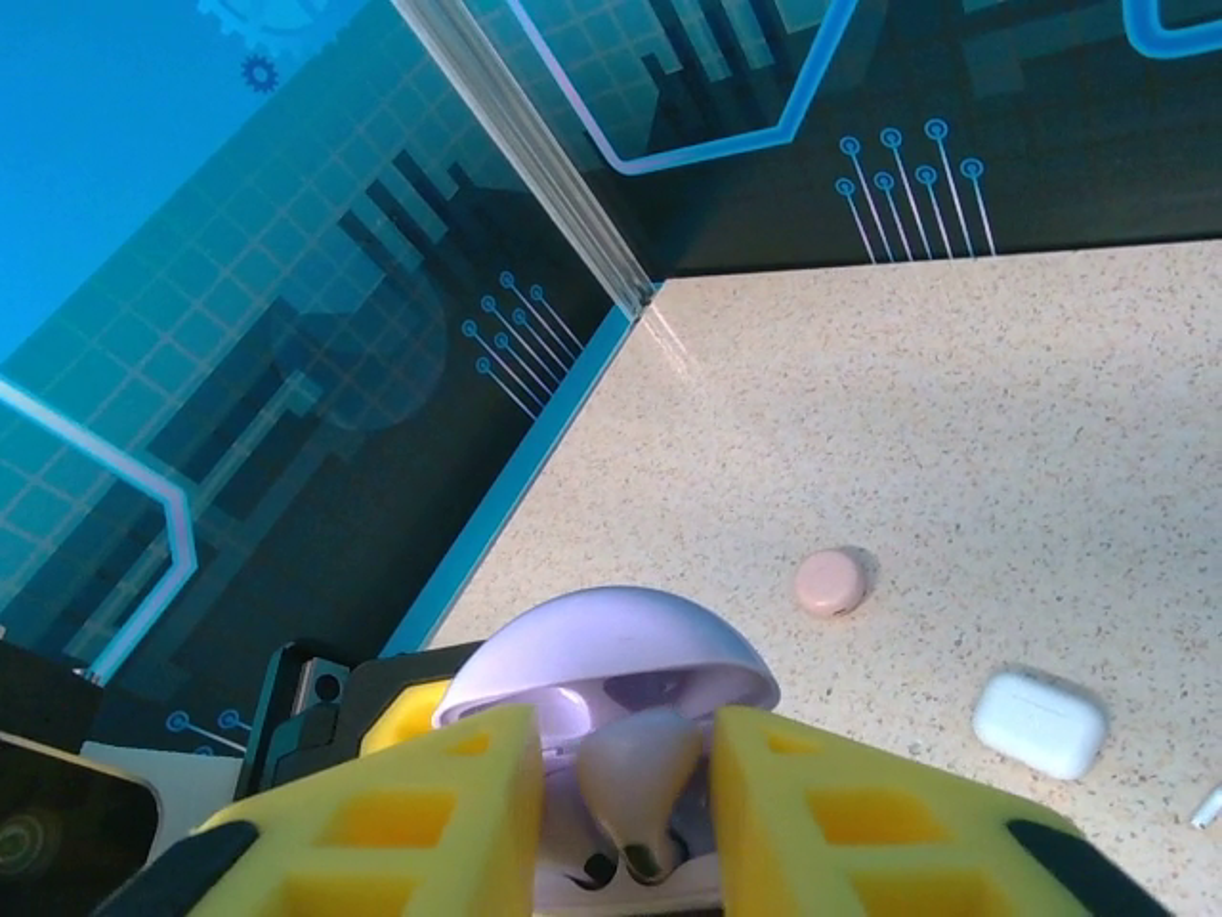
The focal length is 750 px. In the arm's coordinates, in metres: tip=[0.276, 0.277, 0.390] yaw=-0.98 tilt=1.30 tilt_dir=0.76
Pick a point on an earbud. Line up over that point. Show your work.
Earbud: pixel (631, 763)
Going straight down, the gripper lands at: (624, 744)
Offset right in the picture ≈ 0.001 m
Offset up in the picture ≈ -0.003 m
Picture right, in the arm's axes = (cos(yaw), sin(yaw)) = (cos(-0.98), sin(-0.98)) = (0.557, -0.830)
Picture up, in the arm's axes = (-sin(yaw), cos(yaw)) = (0.830, 0.557)
Move = offset right · picture right + offset up · picture up = 0.001 · (0.557, -0.830) + (-0.003) · (0.830, 0.557) = (-0.002, -0.003) m
Target = tip + move = (0.276, 0.277) + (-0.002, -0.003) = (0.274, 0.274) m
Length of the move = √((-0.002)² + (-0.003)²) = 0.004 m
Lined up already (within 0.02 m)? 0.004 < 0.02, so yes
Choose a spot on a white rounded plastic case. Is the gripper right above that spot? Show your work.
White rounded plastic case: pixel (1041, 723)
Going straight down, the gripper lands at: (624, 744)
Offset right in the picture ≈ 0.041 m
Offset up in the picture ≈ 0.142 m
Picture right, in the arm's axes = (cos(yaw), sin(yaw)) = (cos(-0.98), sin(-0.98)) = (0.557, -0.830)
Picture up, in the arm's axes = (-sin(yaw), cos(yaw)) = (0.830, 0.557)
Move = offset right · picture right + offset up · picture up = 0.041 · (0.557, -0.830) + 0.142 · (0.830, 0.557) = (0.141, 0.045) m
Target = tip + move = (0.276, 0.277) + (0.141, 0.045) = (0.417, 0.322) m
Length of the move = √(0.141² + 0.045²) = 0.148 m
Lined up (within 0.02 m)? 0.148 ≥ 0.02, so no
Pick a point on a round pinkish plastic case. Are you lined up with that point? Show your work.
Round pinkish plastic case: pixel (831, 579)
Going straight down, the gripper lands at: (624, 744)
Offset right in the picture ≈ -0.046 m (measured in the arm's xy plane; from this camera angle, the point appears right of the landing spot)
Offset up in the picture ≈ 0.268 m
Picture right, in the arm's axes = (cos(yaw), sin(yaw)) = (cos(-0.98), sin(-0.98)) = (0.557, -0.830)
Picture up, in the arm's axes = (-sin(yaw), cos(yaw)) = (0.830, 0.557)
Move = offset right · picture right + offset up · picture up = -0.046 · (0.557, -0.830) + 0.268 · (0.830, 0.557) = (0.197, 0.187) m
Target = tip + move = (0.276, 0.277) + (0.197, 0.187) = (0.473, 0.464) m
Length of the move = √(0.197² + 0.187²) = 0.272 m
Lined up (within 0.02 m)? 0.272 ≥ 0.02, so no
